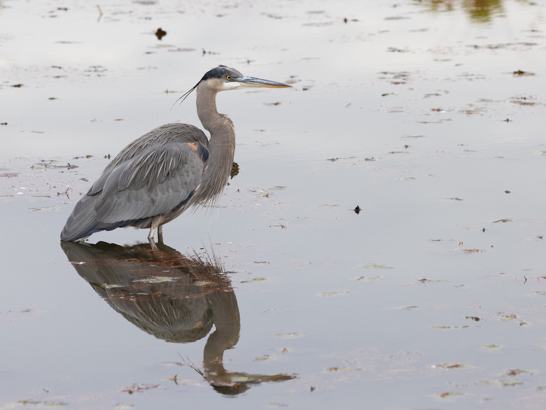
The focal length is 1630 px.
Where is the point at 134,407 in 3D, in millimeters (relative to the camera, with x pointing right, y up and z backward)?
(-729, -1066, -8571)

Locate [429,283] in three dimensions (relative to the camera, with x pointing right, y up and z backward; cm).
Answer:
(112, -56, -1160)

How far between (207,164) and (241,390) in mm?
6315

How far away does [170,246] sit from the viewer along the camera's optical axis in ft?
46.4

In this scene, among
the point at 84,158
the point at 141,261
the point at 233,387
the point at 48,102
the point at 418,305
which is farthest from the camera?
the point at 48,102

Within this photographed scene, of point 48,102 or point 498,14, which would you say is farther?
point 498,14

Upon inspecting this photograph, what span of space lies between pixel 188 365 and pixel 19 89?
17554mm

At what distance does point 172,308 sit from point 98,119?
1134cm

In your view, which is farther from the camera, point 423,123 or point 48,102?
point 48,102

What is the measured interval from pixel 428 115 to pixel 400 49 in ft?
28.4

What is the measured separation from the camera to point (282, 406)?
852cm

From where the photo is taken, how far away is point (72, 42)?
33.7 meters

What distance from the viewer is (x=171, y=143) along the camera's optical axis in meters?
14.7

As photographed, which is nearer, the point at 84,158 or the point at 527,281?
the point at 527,281

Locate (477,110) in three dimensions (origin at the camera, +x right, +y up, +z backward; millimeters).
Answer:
(2656, 1224, -21152)

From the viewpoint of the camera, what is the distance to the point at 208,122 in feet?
50.1

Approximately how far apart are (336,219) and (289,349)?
4868mm

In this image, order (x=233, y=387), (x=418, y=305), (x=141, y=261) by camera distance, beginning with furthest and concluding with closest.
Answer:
1. (x=141, y=261)
2. (x=418, y=305)
3. (x=233, y=387)

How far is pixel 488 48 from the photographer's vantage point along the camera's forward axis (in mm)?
29494

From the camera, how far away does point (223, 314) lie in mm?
11094

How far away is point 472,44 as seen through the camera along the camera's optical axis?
99.3 feet

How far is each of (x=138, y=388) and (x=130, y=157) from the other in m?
6.14

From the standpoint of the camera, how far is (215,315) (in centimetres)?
1110
